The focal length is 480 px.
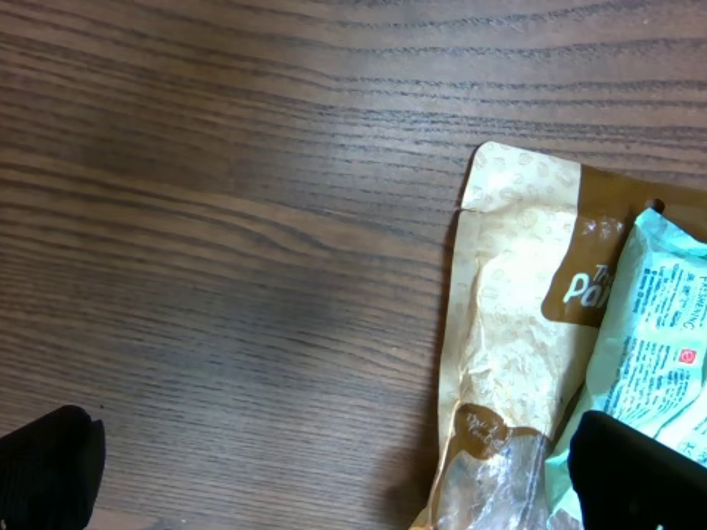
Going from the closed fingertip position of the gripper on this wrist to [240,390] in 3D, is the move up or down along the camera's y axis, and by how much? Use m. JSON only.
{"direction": "down", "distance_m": 0.022}

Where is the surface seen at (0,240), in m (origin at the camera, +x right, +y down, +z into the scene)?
(-0.139, -0.010, 0.179)

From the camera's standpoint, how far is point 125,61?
16.6 cm

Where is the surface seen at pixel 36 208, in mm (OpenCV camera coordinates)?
(-123, -22, 177)

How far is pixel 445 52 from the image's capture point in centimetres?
17.8

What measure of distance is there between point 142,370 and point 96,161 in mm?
89

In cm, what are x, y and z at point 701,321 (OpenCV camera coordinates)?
(12.6, 2.1, 18.1)

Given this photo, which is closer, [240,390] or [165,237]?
[165,237]

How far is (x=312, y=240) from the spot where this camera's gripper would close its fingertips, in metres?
0.108

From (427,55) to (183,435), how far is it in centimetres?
19.0

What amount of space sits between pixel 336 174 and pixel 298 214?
22 mm

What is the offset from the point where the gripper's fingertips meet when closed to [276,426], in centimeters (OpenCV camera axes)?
(-2.9, 4.0, 12.1)

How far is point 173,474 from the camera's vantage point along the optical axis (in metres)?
0.218

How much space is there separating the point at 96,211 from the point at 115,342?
0.056 metres

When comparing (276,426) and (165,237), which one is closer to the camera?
(165,237)

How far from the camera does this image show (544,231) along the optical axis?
0.631 feet

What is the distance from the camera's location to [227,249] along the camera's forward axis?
0.190 m

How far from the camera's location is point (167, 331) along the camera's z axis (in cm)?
19.7

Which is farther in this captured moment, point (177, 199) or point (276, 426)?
point (276, 426)

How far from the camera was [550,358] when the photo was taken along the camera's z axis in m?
0.198

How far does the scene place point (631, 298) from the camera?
183 millimetres

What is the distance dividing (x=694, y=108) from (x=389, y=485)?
0.207 m

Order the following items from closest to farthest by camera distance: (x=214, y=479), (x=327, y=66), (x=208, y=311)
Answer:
(x=327, y=66) < (x=208, y=311) < (x=214, y=479)

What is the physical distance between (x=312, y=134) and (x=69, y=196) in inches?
3.81

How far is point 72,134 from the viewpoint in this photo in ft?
0.561

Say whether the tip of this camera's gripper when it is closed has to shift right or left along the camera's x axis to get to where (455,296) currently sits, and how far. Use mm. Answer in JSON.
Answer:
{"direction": "right", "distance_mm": 49}

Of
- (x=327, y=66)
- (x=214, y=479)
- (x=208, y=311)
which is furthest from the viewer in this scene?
(x=214, y=479)
